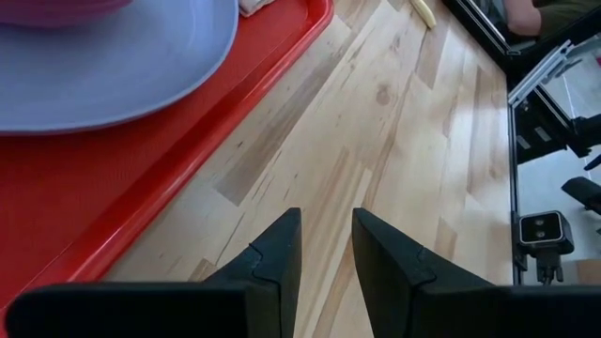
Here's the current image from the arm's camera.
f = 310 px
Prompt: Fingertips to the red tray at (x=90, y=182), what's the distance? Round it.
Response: ~5 in.

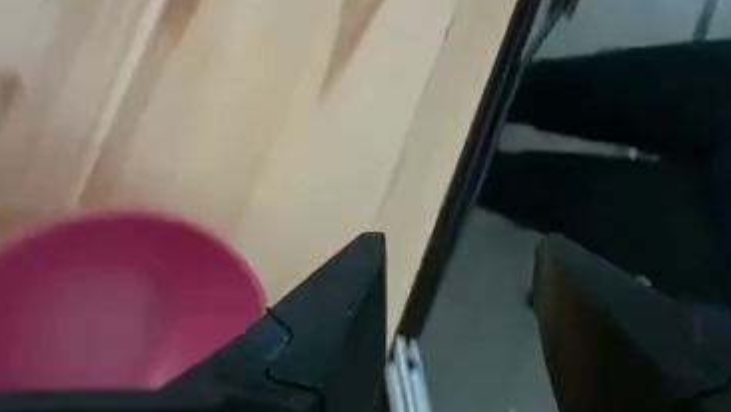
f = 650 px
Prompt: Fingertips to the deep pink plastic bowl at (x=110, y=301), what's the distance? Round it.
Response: ~11 in.

